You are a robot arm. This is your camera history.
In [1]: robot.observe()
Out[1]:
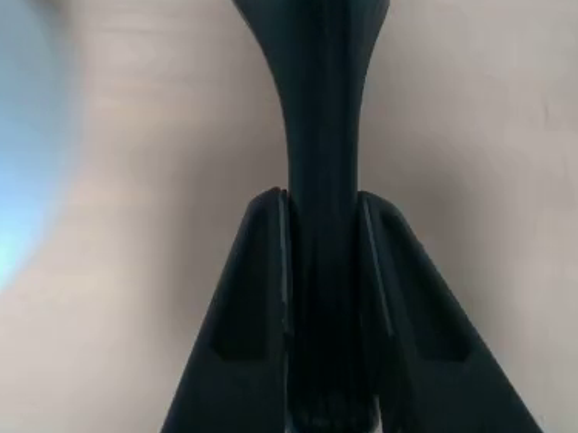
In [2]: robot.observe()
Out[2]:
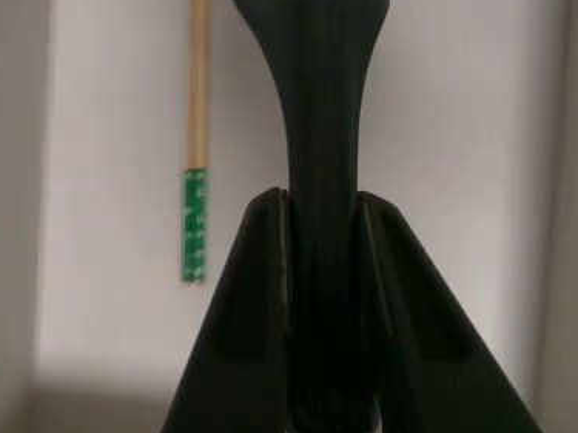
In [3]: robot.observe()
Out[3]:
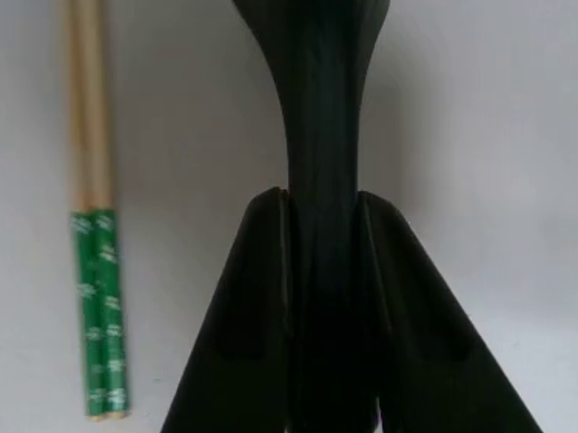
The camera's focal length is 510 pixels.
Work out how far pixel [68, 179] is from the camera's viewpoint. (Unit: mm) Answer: approximately 188 mm
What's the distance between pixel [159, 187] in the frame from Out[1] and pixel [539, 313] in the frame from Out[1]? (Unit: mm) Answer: approximately 167 mm
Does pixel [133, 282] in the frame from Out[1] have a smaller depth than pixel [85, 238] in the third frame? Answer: no
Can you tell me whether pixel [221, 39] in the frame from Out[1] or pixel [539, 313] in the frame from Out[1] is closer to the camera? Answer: pixel [539, 313] in the frame from Out[1]
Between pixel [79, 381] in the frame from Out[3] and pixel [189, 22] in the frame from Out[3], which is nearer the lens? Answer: pixel [189, 22] in the frame from Out[3]
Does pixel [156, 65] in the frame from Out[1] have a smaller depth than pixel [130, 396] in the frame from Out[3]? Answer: no
